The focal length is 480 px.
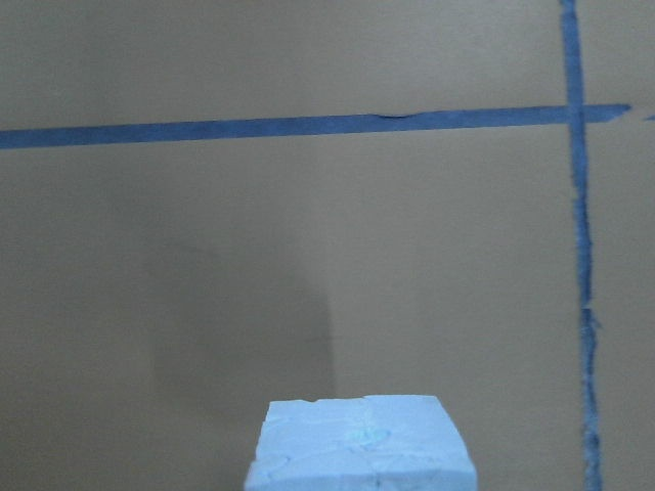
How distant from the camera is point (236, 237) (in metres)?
0.258

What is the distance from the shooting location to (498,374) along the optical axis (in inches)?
10.20

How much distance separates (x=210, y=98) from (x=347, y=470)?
0.673 ft

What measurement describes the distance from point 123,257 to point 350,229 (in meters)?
0.123

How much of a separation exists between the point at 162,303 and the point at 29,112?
0.128 metres

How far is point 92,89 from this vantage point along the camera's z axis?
0.260 meters

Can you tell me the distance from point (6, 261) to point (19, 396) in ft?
0.237

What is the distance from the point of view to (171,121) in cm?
26.0

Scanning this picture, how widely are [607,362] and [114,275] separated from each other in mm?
273

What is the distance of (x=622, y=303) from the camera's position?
263 millimetres

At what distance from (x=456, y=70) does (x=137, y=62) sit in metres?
0.177

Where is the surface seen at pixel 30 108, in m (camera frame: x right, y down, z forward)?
(-0.162, -0.076, 0.258)

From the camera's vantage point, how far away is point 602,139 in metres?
0.266

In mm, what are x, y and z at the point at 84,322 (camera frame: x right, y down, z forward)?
(-130, 40, 254)

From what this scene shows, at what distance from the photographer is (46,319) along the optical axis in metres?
0.253

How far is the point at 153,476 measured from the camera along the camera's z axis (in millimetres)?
251

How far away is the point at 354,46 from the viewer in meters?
0.265

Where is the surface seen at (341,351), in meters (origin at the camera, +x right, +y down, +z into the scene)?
(0.007, 0.056, 0.257)
